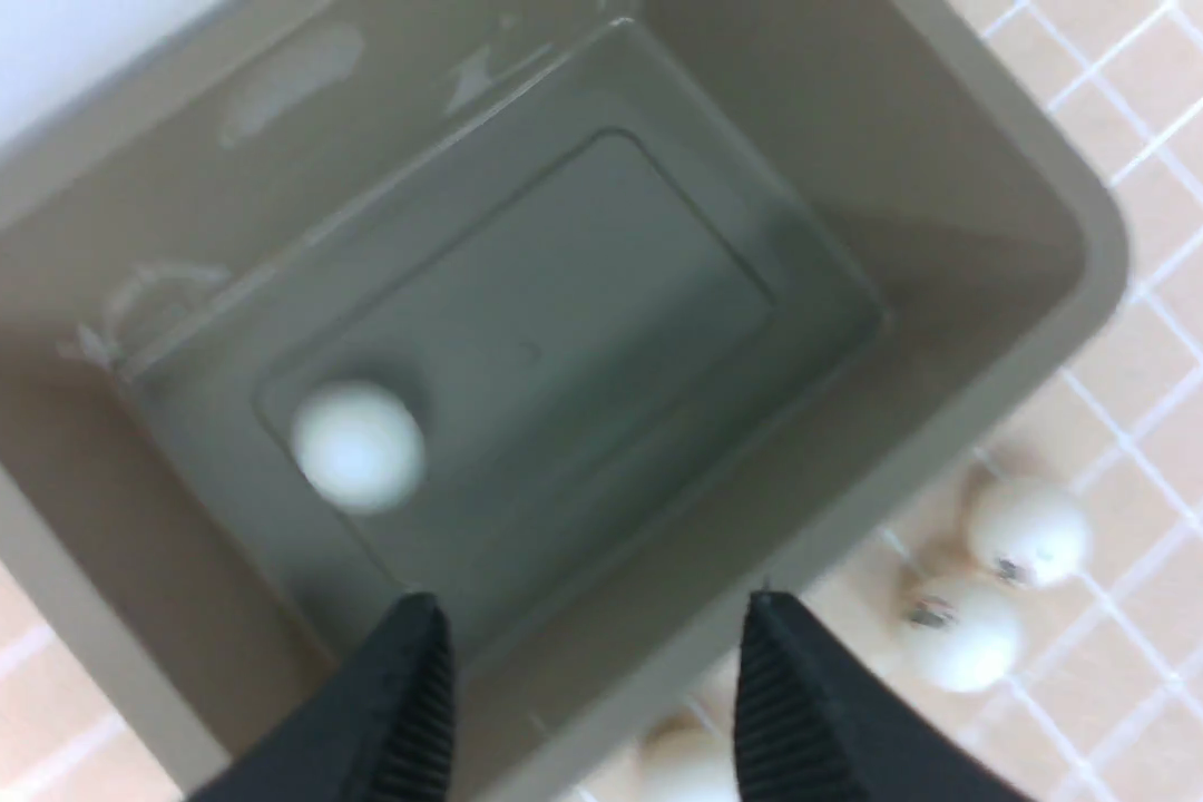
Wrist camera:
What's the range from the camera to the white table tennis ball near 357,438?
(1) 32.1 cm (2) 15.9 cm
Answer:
(1)
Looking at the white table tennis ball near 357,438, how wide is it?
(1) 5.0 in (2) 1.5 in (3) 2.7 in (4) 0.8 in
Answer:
(2)
